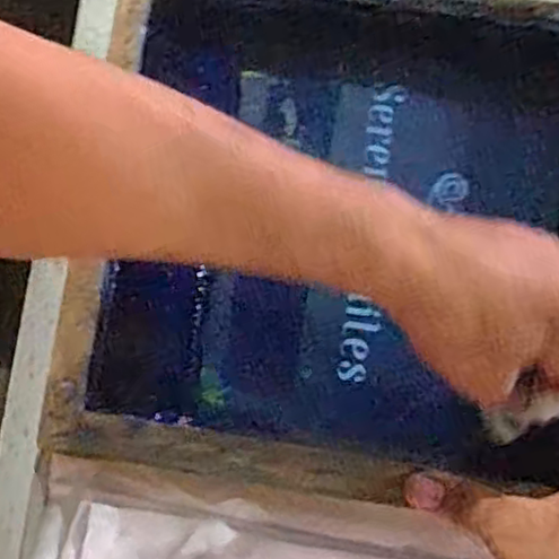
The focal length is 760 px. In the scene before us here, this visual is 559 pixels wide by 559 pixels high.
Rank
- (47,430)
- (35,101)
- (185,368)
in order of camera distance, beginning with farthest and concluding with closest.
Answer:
(185,368), (47,430), (35,101)

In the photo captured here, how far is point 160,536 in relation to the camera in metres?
0.44

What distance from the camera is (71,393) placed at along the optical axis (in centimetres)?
41.7

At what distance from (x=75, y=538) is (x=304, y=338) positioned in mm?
185

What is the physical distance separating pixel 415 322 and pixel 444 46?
0.23 m

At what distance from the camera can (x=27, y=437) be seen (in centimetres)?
46.5

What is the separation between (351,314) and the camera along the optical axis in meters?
0.49

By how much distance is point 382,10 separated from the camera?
20.30 inches

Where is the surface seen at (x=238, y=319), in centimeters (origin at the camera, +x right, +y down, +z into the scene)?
(-2.6, 2.5, 47.6)

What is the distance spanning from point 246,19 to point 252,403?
251 millimetres

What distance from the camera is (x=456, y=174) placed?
519 mm

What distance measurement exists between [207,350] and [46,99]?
0.22 meters

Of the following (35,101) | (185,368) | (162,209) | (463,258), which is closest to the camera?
(35,101)

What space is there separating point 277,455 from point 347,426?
6.5 cm

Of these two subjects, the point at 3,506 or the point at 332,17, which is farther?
the point at 332,17

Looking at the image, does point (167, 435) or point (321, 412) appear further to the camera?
point (321, 412)

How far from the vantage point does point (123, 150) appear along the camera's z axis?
29.9cm

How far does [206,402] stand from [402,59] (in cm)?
26.2

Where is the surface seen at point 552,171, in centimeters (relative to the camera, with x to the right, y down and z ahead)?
(17.3, -6.9, 51.4)

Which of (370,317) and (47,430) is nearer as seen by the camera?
(47,430)

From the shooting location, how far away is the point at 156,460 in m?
0.41

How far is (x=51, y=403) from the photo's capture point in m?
0.41

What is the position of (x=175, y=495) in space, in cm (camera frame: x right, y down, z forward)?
(-6.2, 12.8, 44.4)
